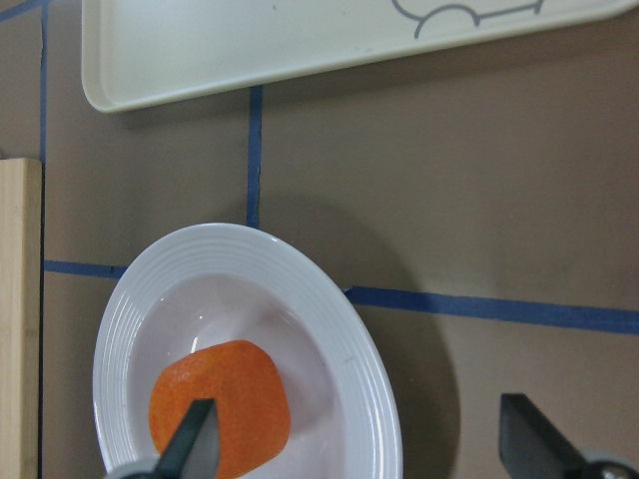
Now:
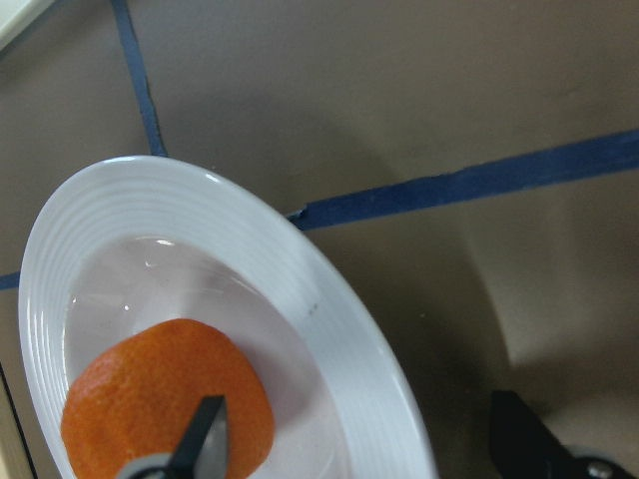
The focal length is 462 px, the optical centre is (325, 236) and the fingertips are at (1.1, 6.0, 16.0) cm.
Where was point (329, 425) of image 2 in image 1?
[329, 439]
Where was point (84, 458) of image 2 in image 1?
[173, 420]
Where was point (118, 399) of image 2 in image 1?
[207, 386]
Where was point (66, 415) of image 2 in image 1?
[161, 388]
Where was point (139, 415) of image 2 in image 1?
[219, 400]
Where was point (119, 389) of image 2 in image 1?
[208, 380]
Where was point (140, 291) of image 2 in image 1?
[209, 310]
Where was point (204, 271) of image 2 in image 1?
[265, 311]
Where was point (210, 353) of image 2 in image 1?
[264, 370]
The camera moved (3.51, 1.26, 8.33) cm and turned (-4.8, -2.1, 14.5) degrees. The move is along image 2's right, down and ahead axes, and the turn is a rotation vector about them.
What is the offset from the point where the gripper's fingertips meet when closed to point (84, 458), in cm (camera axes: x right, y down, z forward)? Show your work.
Same point in image 1: (173, 420)
Lens distortion: small
With the camera's turn undone = (173, 420) rotated by (4.8, 2.1, -14.5) degrees = (240, 404)
Shift in x = 240 − 84 = 156 px
Pixels from centre = 240 − 325 = -85 px
Depth = (focal length × move right − pixels from centre × move ahead) ÷ shift = (462 × 3.51 − (-85) × 8.33) ÷ 156 = (1621.62 − (-708.05)) ÷ 156 = 2329.67 ÷ 156 = 14.9 cm
Right of the camera = (x − centre x) × depth ÷ focal length = (84 − 325) × 14.9 ÷ 462 = -7.8 cm
Down from the camera = (y − centre y) × depth ÷ focal length = (458 − 236) × 14.9 ÷ 462 = 7.2 cm
From the fingertips = (right, down, depth) − fingertips = (-7.8, 7.2, 14.9) − (1.1, 6.0, 16.0) = (-8.9, 1.2, -1.1) cm
Between the fingers? no
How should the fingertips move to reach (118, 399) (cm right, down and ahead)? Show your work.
Same point in image 1: (207, 386)
Lens distortion: small
With the camera's turn undone = (207, 386) rotated by (4.8, 2.1, -14.5) degrees = (263, 365)
Shift in x = 263 − 118 = 145 px
Pixels from centre = 263 − 325 = -62 px
Depth = (focal length × move right − pixels from centre × move ahead) ÷ shift = (462 × 3.51 − (-62) × 8.33) ÷ 145 = (1621.62 − (-516.46)) ÷ 145 = 2138.08 ÷ 145 = 14.7 cm
Right of the camera = (x − centre x) × depth ÷ focal length = (118 − 325) × 14.7 ÷ 462 = -6.6 cm
Down from the camera = (y − centre y) × depth ÷ focal length = (399 − 236) × 14.7 ÷ 462 = 5.2 cm
From the fingertips = (right, down, depth) − fingertips = (-6.6, 5.2, 14.7) − (1.1, 6.0, 16.0) = (-7.7, -0.8, -1.3) cm
Between the fingers? no
